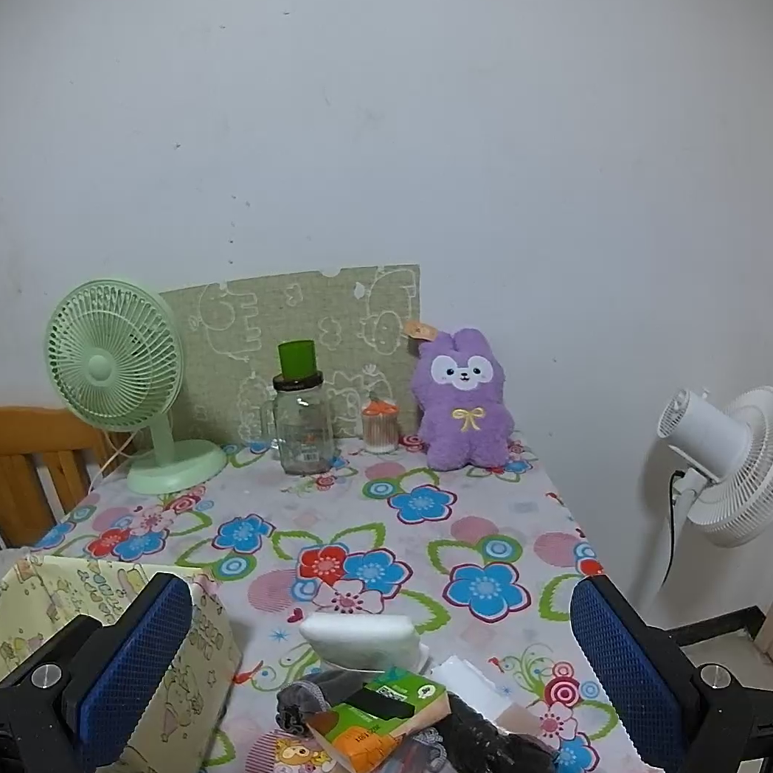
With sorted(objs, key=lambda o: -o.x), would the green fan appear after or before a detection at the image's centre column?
after
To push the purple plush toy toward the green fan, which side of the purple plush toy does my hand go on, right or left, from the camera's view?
right
